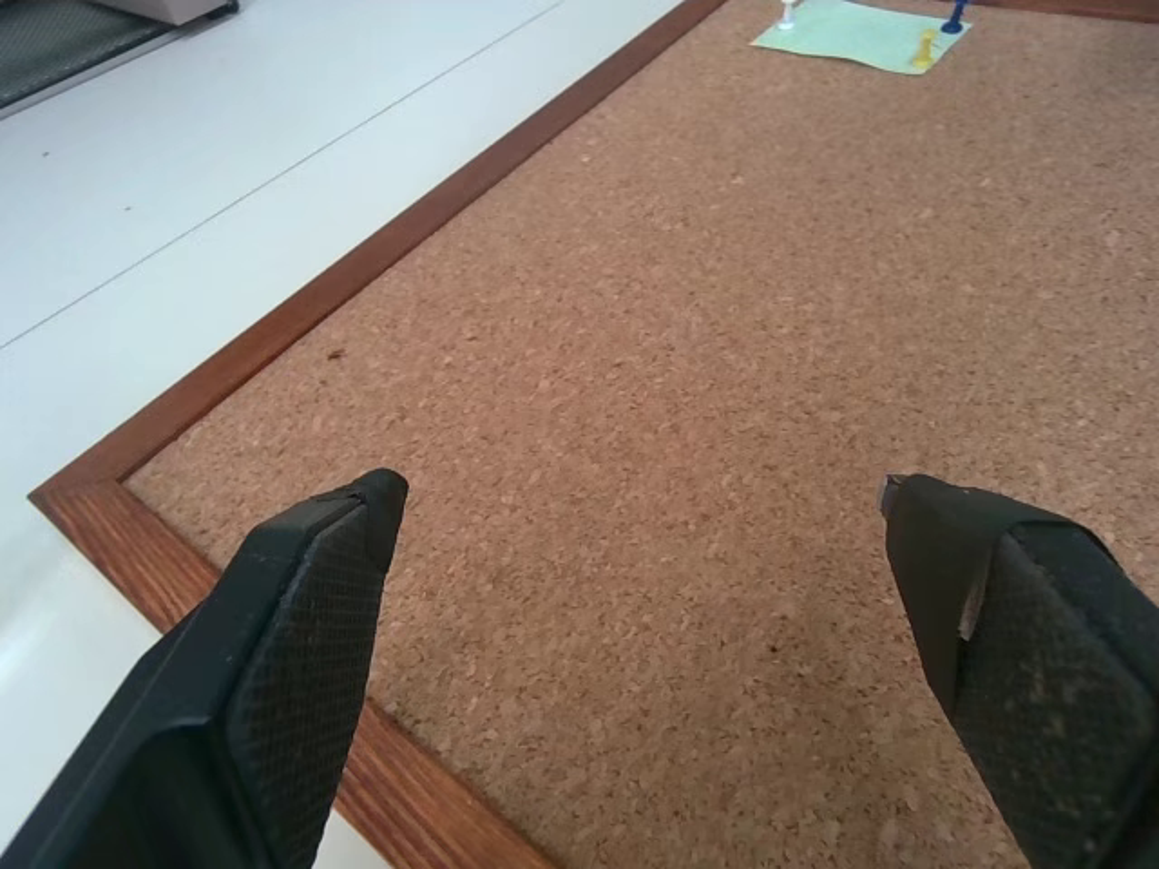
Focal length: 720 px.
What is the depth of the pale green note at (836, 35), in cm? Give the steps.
True span ≈ 7.8 cm
Endpoints: (763, 33), (957, 40)
Apparent span = √((957 − 763)² + (40 − 33)²) = 194 px
Depth = focal length × true span ÷ apparent span = 720 × 7.8 ÷ 194 = 28.9 cm
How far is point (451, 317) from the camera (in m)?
0.217
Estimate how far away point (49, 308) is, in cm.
27.5
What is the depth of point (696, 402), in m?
0.181
